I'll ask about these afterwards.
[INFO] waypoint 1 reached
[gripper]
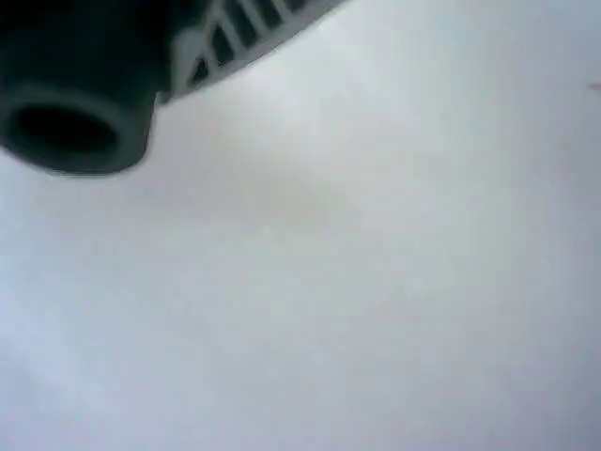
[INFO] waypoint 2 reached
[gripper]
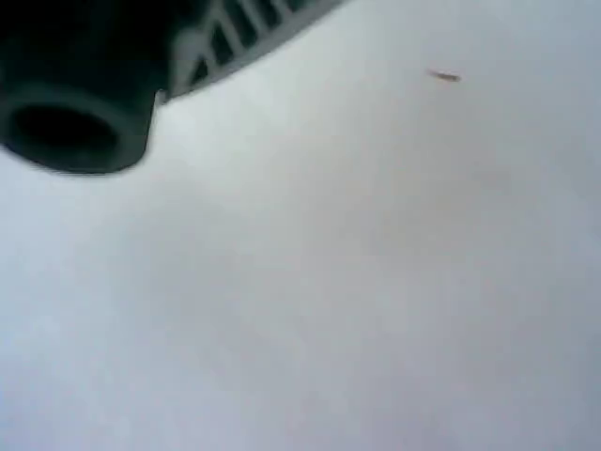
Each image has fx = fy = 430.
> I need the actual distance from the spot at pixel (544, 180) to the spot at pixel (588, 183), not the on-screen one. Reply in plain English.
The spot at pixel (544, 180) and the spot at pixel (588, 183) sit about 1.7cm from each other.
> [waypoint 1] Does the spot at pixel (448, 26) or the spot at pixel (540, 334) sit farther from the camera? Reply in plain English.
Between the spot at pixel (448, 26) and the spot at pixel (540, 334), the one lying at greater depth is the spot at pixel (540, 334).
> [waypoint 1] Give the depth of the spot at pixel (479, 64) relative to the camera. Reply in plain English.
The distance from the camera to the spot at pixel (479, 64) comes out to 12.7cm.
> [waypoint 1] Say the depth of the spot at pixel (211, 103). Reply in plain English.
From where the picture was taken, the spot at pixel (211, 103) is about 13.7cm away.
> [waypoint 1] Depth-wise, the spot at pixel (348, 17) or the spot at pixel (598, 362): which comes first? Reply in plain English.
Out of the spot at pixel (348, 17) and the spot at pixel (598, 362), closest to the camera is the spot at pixel (348, 17).
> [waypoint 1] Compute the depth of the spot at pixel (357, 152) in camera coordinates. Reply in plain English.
Along the camera's viewing axis, the spot at pixel (357, 152) is 14.3cm out.
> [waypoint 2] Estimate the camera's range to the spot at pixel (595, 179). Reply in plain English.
The estimated depth of the spot at pixel (595, 179) from the camera is 16.7cm.
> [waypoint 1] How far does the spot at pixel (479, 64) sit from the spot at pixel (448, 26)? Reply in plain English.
Going straight from the spot at pixel (448, 26) to the spot at pixel (479, 64) covers 1.5cm.
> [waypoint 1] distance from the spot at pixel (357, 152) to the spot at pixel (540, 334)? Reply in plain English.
The real-world distance between the spot at pixel (357, 152) and the spot at pixel (540, 334) is approximately 11.5cm.
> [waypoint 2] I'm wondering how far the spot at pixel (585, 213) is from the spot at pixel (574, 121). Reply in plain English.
Taking depth into account, the spot at pixel (574, 121) and the spot at pixel (585, 213) are 3.8cm apart.
